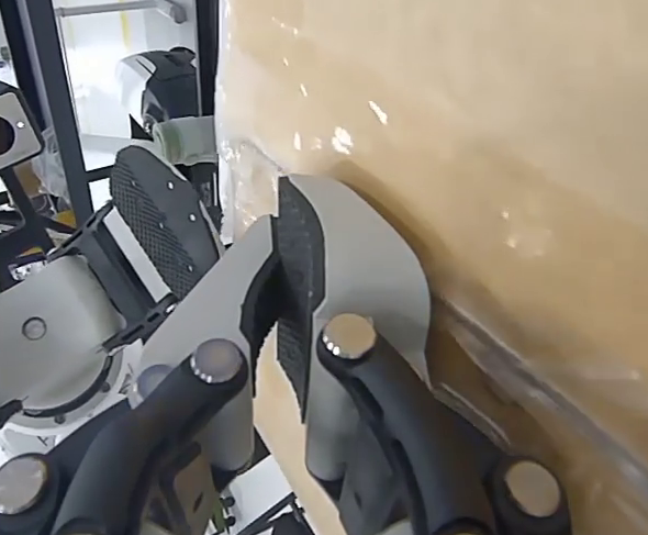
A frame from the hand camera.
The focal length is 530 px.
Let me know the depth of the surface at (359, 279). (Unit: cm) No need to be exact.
Roughly 9 centimeters.
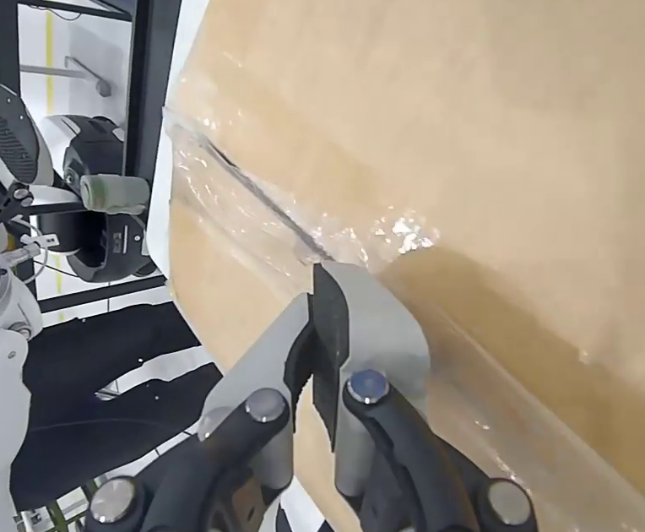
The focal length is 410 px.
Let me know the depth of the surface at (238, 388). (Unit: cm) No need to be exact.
Roughly 9 centimeters.
